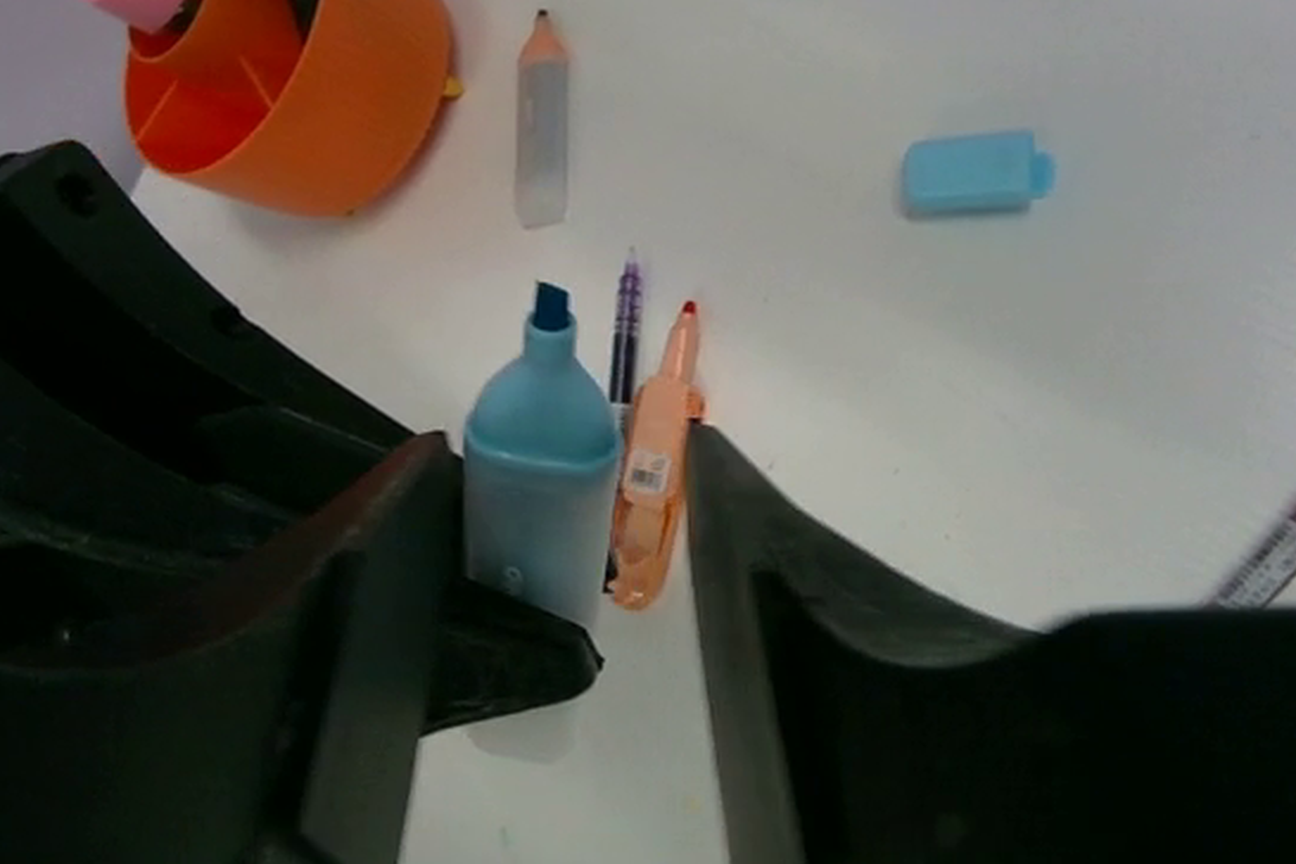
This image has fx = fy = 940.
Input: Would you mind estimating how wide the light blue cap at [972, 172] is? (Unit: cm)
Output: 2.5
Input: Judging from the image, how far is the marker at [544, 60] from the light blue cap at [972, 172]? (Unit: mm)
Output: 202
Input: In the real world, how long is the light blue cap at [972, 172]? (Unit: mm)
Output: 46
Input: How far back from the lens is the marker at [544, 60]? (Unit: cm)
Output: 42.3
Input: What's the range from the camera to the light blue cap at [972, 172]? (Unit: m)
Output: 0.300
